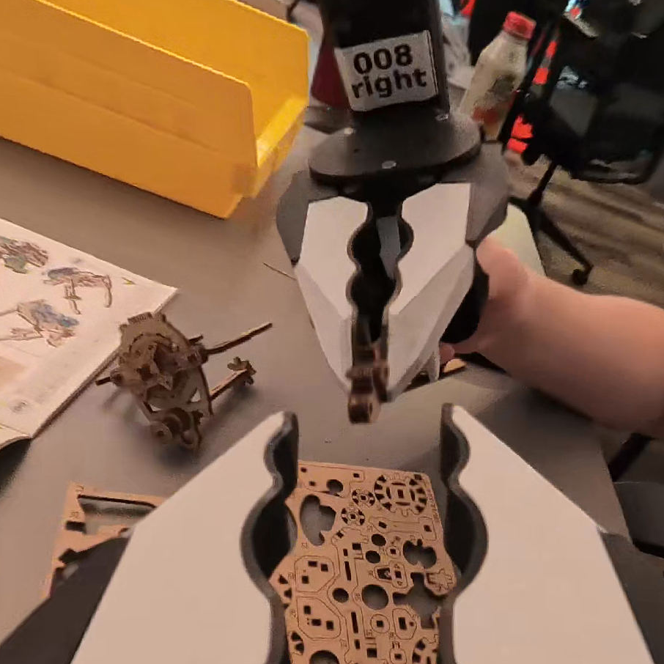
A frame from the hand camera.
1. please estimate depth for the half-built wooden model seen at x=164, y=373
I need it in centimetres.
28.6
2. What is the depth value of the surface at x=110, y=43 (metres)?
0.444
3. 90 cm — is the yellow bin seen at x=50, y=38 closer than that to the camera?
Yes.
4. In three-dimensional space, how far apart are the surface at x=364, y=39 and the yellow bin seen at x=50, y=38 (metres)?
0.277
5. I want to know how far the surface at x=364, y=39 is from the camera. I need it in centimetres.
26.5
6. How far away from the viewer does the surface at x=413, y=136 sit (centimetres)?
27.1
